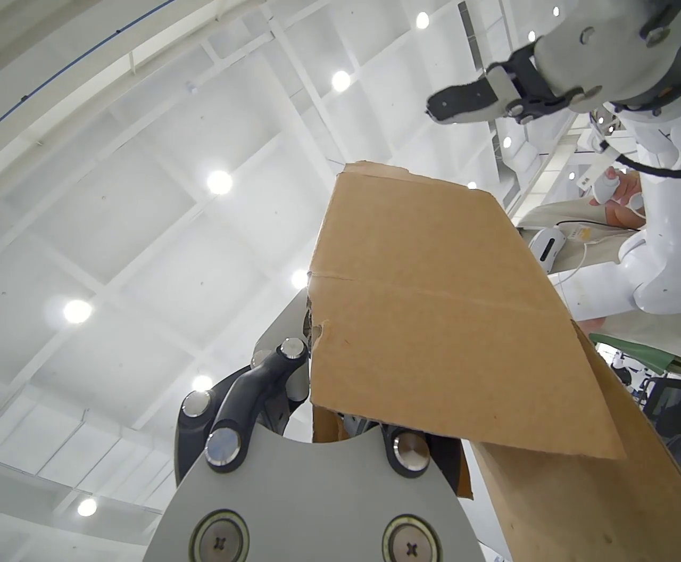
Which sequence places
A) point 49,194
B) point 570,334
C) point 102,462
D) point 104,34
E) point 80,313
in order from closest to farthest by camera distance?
point 570,334, point 104,34, point 49,194, point 80,313, point 102,462

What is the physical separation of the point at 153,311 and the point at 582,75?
15.354ft

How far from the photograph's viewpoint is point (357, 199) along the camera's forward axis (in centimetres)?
11.6

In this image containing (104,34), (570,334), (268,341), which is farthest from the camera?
(104,34)

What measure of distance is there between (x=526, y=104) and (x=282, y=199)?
383.7cm

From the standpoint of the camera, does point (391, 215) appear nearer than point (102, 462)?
Yes

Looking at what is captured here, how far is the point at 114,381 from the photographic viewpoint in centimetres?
399.1

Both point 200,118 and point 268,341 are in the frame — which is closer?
point 268,341

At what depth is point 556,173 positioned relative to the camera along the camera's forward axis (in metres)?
4.38

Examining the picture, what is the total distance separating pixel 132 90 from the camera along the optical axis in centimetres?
282.3

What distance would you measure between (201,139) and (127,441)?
4.95 meters

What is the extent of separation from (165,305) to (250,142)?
2.69 metres

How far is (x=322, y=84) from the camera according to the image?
3397 mm

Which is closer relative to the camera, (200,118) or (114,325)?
(200,118)

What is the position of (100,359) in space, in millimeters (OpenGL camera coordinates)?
(-3409, -1305, -3808)

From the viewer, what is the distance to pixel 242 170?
3.47m

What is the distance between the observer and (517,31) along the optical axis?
13.055 ft

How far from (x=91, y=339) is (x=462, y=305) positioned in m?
5.08

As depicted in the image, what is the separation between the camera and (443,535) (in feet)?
0.14

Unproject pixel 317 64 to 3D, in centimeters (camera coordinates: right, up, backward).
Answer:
(-9.2, 279.6, -328.9)

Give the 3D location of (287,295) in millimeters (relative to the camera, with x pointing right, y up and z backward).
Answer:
(-641, -363, -4305)

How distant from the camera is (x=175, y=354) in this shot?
4203 millimetres

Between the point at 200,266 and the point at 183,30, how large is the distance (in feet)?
9.39
